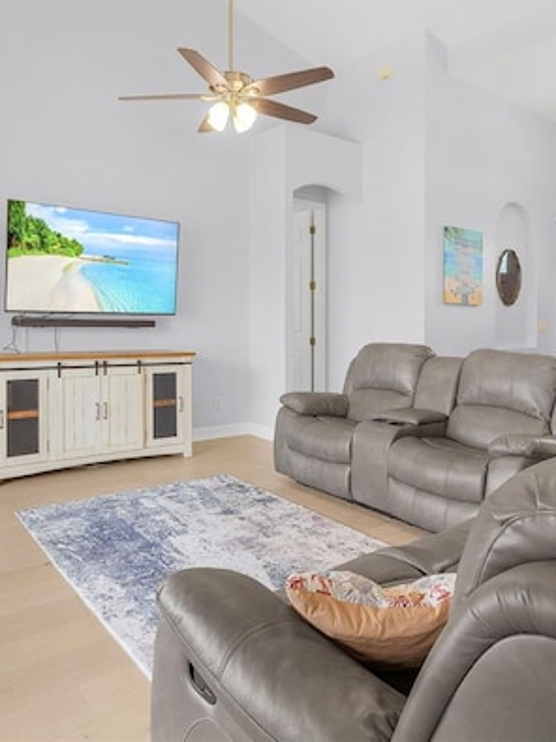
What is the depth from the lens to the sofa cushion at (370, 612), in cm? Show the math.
Edges: (285, 593), (453, 599)
True size across the line of sight ≈ 31.8 cm
Size in the image = √((453 - 285)² + (599 - 593)²) = 168 px
Focal length ≈ 600 px
Distance = focal length · true size / size in the image = 600 · 31.8 / 168 = 113.6 cm
